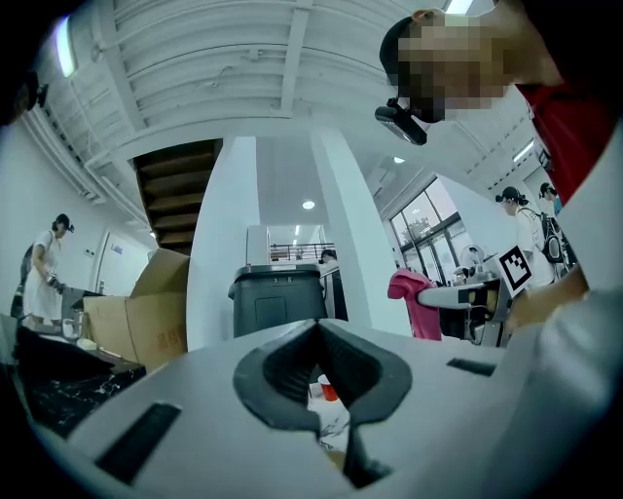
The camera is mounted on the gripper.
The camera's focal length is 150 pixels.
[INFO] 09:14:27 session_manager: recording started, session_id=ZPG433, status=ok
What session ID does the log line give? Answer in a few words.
ZPG433
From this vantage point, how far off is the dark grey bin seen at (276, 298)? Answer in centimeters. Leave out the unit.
75
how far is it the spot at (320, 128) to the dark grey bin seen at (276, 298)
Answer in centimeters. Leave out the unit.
140
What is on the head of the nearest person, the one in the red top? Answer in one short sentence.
A dark cap with a device attached at the front is on their head.
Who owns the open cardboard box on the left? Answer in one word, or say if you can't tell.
Unknown
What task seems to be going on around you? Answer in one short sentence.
A person wearing a head-mounted device seems to be working with the gripper, but the exact task isn't clear.
